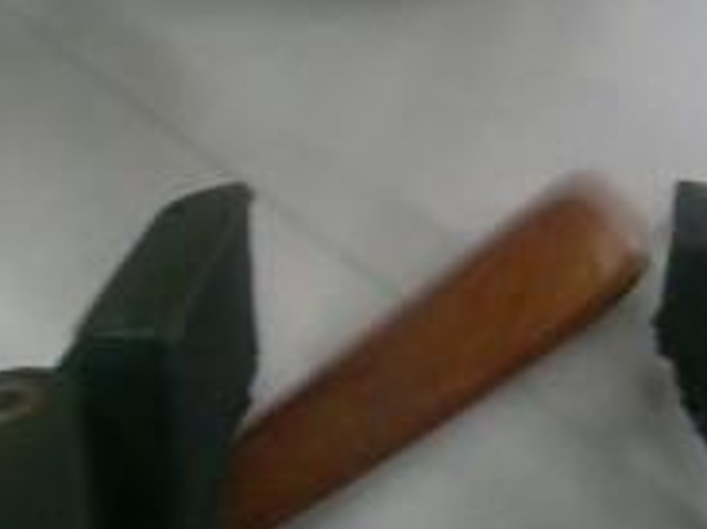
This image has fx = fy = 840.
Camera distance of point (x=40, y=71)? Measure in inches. 5.6 in.
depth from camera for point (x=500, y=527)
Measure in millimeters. 110 mm.
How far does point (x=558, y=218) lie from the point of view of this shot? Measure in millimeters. 94 mm.
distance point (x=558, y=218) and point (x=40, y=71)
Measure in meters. 0.094 m.
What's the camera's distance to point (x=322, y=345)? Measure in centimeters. 12.0 cm.
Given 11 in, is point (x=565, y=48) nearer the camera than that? Yes.
